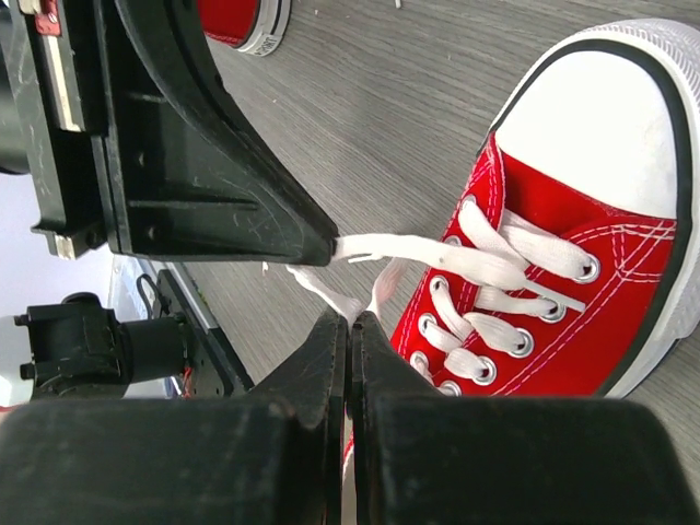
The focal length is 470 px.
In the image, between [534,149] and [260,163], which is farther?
[260,163]

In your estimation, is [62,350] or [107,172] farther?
[62,350]

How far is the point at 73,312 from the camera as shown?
42.8 cm

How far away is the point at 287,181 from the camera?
19.0 centimetres

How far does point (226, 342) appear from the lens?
454 millimetres

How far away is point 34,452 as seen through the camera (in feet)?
0.105

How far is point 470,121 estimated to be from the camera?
0.225 metres

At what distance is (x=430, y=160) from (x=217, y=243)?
0.389ft

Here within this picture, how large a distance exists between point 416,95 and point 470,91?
0.036 m

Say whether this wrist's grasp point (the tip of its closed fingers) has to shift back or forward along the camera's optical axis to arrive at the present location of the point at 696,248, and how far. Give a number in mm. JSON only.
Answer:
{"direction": "back", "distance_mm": 19}

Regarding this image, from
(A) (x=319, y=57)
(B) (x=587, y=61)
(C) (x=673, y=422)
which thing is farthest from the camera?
(A) (x=319, y=57)

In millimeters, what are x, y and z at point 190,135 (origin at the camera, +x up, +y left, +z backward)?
(47, 58, -174)

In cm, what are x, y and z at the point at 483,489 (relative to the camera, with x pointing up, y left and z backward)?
(-1.5, -0.9, -3.0)

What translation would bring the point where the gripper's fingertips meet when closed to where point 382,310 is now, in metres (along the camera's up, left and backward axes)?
(-0.010, -0.019, -0.126)

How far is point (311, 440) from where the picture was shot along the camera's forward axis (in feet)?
0.144

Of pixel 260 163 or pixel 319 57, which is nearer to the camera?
pixel 260 163

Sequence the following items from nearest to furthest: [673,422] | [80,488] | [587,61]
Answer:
[80,488] < [587,61] < [673,422]

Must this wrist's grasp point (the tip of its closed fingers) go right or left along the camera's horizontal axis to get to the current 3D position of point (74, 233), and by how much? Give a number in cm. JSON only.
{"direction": "left", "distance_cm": 9.8}

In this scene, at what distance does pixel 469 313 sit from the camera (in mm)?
168

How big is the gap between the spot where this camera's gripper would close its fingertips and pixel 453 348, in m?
0.049

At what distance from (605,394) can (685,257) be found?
5.4 centimetres

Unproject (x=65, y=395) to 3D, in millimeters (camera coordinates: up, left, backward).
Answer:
(-111, 238, -397)

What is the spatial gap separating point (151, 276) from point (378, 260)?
39.8 centimetres

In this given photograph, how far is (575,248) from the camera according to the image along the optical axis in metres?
0.145

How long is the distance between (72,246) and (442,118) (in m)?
0.175

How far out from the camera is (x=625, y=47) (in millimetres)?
131

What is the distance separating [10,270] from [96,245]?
606mm
